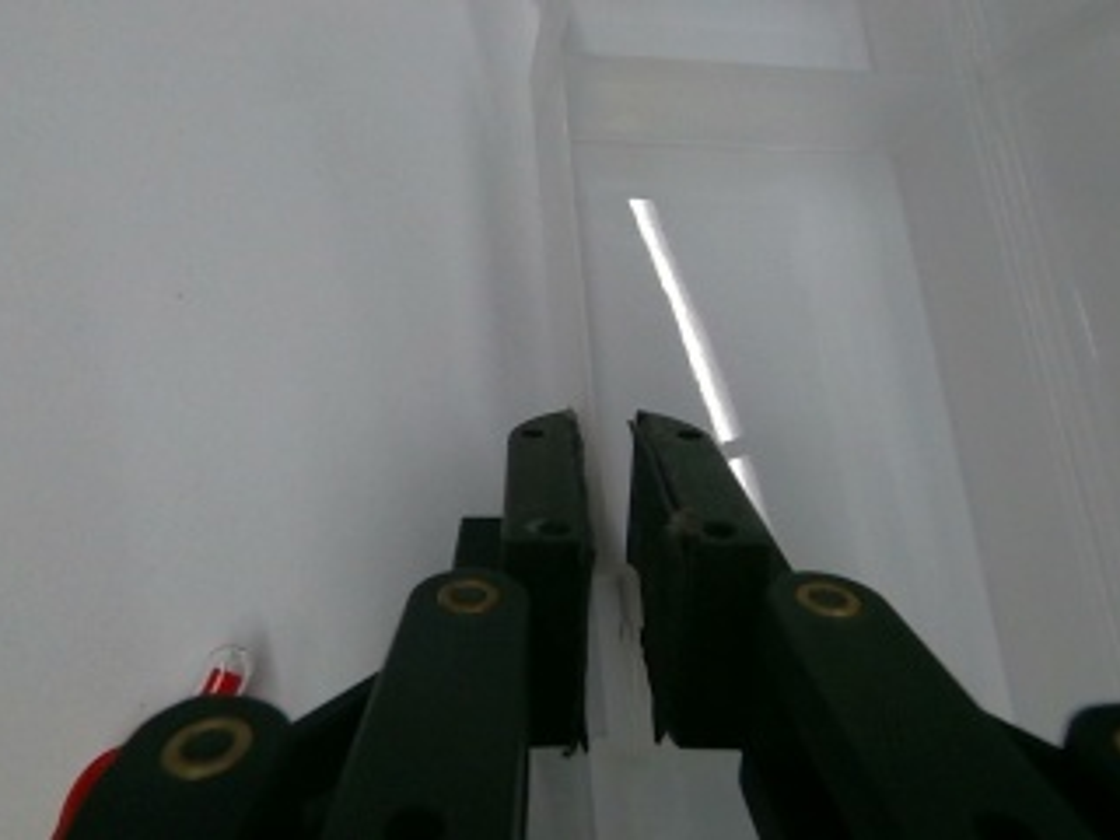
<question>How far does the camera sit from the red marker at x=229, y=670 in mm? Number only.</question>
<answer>101</answer>
